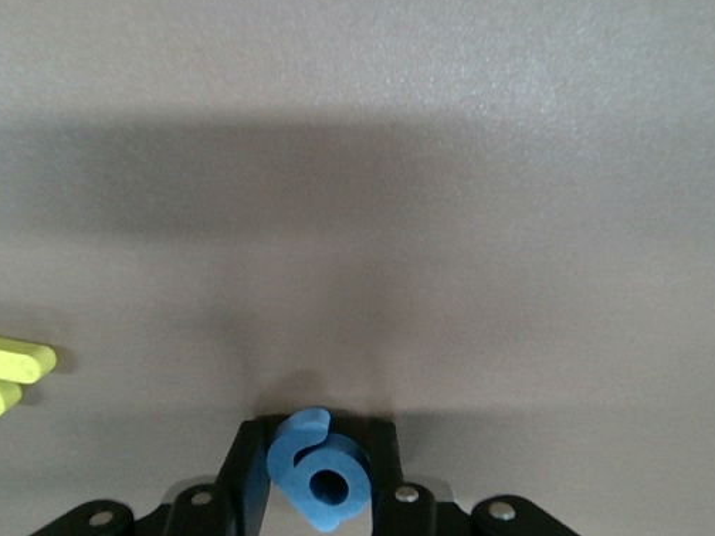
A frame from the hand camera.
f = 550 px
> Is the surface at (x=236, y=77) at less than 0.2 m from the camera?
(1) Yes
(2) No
1
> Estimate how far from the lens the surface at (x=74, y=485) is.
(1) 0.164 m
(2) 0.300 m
1
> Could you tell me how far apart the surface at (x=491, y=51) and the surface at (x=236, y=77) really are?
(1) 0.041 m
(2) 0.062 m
2
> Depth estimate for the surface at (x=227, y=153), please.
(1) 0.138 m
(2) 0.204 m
1
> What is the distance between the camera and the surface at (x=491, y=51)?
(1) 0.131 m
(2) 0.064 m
1
